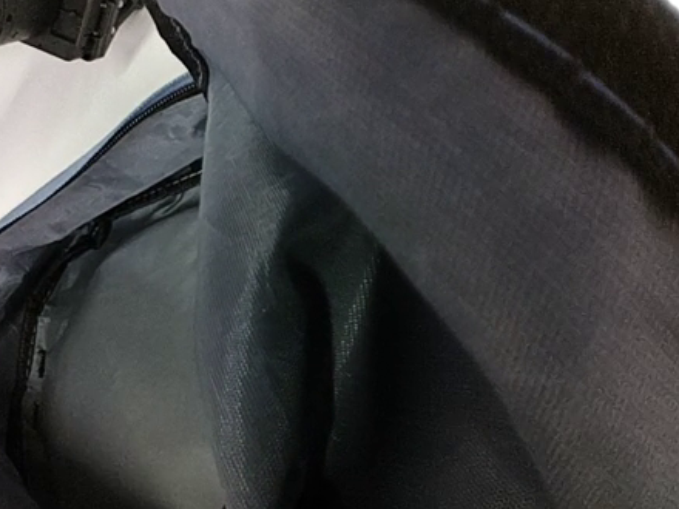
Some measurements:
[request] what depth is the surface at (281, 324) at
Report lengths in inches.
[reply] 3 inches
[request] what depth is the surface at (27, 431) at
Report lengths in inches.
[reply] 10 inches
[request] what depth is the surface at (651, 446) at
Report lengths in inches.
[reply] 3 inches
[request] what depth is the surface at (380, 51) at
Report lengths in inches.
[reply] 3 inches
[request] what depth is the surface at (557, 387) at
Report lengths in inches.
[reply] 3 inches
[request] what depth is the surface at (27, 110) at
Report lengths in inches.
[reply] 15 inches
